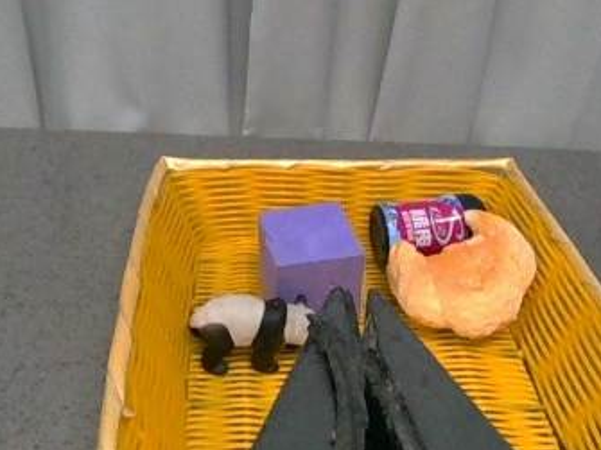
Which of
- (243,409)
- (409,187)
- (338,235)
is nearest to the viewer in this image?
(243,409)

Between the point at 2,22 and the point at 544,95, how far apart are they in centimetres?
50.9

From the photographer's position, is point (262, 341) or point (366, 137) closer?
point (262, 341)

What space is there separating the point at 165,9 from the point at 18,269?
0.847 ft

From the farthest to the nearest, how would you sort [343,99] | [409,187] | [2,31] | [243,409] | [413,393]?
[343,99] → [2,31] → [409,187] → [243,409] → [413,393]

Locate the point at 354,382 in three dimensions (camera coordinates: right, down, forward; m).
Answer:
(0.006, 0.017, 0.080)

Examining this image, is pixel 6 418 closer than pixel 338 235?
Yes

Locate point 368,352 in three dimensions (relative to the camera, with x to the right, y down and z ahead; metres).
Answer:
(0.008, 0.015, 0.085)

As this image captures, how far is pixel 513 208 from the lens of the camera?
1.768 feet

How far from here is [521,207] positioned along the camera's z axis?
0.531m

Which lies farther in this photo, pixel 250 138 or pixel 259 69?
pixel 250 138

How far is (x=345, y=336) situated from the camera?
87 mm

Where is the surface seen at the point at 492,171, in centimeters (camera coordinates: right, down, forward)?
(15.1, -4.3, 56.6)

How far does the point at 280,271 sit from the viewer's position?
0.442 metres

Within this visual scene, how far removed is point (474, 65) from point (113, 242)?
0.363 m

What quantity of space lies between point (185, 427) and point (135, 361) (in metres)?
0.055

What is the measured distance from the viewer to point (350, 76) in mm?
672

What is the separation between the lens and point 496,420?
0.435 metres

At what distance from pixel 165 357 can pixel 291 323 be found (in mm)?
77

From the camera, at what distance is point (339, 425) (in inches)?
2.87

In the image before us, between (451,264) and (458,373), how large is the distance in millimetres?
69

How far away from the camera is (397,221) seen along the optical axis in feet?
1.665

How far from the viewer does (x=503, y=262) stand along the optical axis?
464mm
